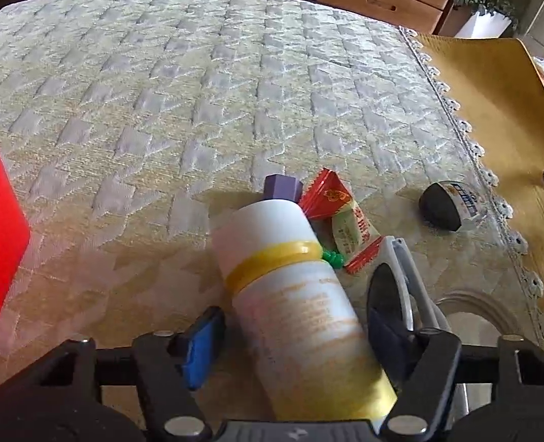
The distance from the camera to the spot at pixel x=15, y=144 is 8.0 inches.
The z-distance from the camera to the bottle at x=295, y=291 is 5.1 inches.
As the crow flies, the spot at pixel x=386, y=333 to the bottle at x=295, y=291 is 1.4 inches.
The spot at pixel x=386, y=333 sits 4.4 inches from the camera.
